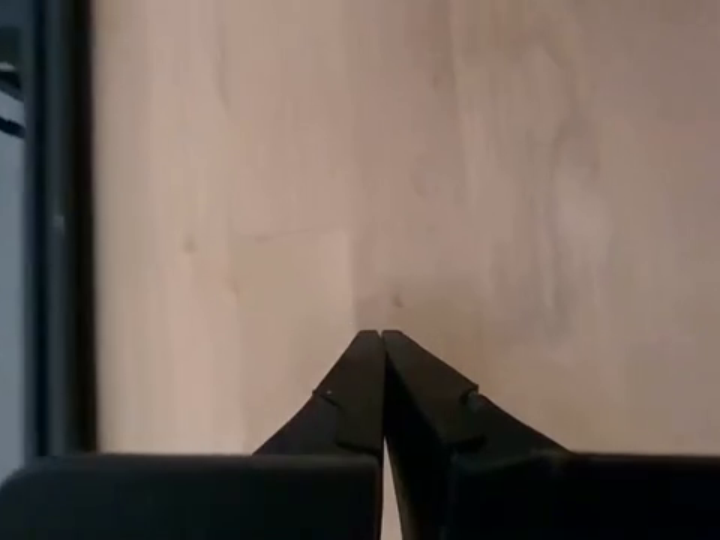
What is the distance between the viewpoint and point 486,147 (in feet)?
0.613

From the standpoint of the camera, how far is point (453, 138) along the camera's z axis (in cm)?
18.9

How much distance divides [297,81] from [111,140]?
0.086 metres

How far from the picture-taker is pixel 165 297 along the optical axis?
0.198 meters

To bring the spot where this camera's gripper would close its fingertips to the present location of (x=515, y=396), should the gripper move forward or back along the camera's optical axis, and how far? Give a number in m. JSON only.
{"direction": "forward", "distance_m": 0.067}

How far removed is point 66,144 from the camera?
196mm

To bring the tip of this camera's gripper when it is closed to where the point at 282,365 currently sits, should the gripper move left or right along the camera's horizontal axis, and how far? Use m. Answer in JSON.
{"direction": "left", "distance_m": 0.036}

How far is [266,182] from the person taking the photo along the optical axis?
0.648ft

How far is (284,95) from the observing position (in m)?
0.200

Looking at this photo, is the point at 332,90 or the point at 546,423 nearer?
the point at 546,423

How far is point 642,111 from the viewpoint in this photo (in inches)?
7.09

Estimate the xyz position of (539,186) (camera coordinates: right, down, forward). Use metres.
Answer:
(0.066, -0.031, 0.183)

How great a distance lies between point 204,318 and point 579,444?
148 millimetres

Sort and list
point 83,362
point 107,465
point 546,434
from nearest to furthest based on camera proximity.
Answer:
point 107,465 → point 546,434 → point 83,362

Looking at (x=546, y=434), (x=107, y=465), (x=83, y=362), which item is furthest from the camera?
(x=83, y=362)

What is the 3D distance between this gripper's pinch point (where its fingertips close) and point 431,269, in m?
0.081

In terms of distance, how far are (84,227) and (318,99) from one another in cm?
11.3

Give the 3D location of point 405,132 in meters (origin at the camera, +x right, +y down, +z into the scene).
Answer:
(0.018, -0.054, 0.192)

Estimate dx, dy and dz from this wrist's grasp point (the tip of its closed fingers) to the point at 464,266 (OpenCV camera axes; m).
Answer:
(0.033, -0.022, 0.074)

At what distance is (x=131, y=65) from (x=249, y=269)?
10.8 centimetres

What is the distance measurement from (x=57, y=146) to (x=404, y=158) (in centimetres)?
14.1

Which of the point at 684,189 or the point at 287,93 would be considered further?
the point at 287,93

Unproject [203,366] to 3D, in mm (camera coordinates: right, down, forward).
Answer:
(-64, 39, 193)

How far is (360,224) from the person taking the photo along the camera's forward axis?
0.191m

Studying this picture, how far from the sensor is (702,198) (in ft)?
0.572

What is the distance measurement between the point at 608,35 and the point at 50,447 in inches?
10.42
